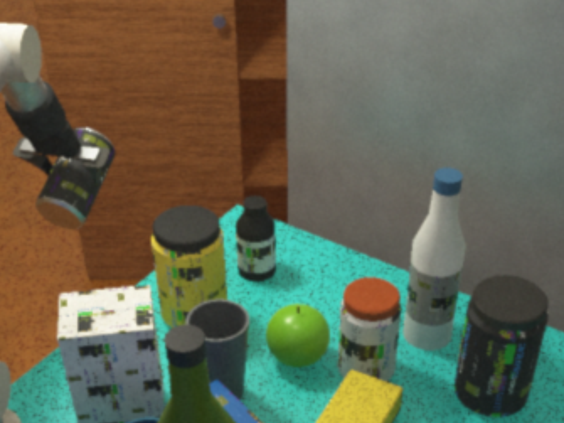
How far is the bottle near <256, 241> from me, looking through this camera (cm)? Tell me briefly. 115.3 cm from the camera.
How far is point <263, 278> from me, looking through this camera (cm)? Tell me briefly. 118.9 cm from the camera.
How far is point <443, 260> from me, looking through this camera (cm)? Tell me briefly. 100.0 cm from the camera.
How far is point <145, 255> from me, looking through this camera (cm)? Tell me briefly. 213.1 cm from the camera.
How far is point <216, 275> from me, looking through this camera (cm)? Tell me briefly. 107.2 cm from the camera.
How far is point <27, 238> from me, looking through this camera (cm)? Tell me briefly. 232.2 cm from the camera.
What's the range from the camera to point <420, 344> (cm)? Tell me briefly. Estimated at 107.7 cm.
